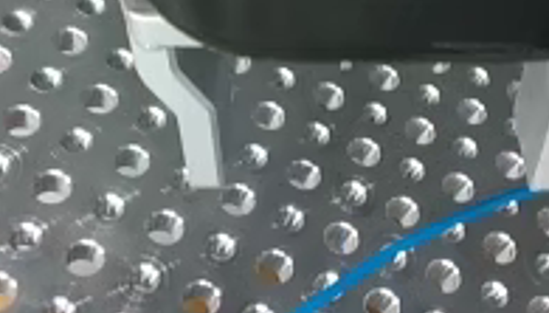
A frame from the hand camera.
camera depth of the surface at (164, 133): 22 cm
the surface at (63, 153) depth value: 21 cm
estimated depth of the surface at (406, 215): 23 cm
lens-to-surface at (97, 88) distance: 23 cm
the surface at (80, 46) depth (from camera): 23 cm
